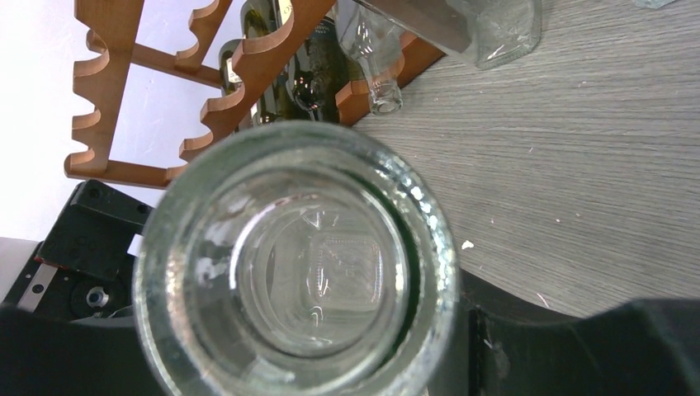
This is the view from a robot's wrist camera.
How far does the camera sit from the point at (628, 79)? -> That's 19.9 cm.
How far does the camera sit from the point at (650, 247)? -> That's 18.3 cm.
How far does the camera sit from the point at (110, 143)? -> That's 40.2 cm.
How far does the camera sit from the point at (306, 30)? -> That's 27.2 cm.
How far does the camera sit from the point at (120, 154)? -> That's 70.6 cm.
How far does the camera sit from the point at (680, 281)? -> That's 17.2 cm.
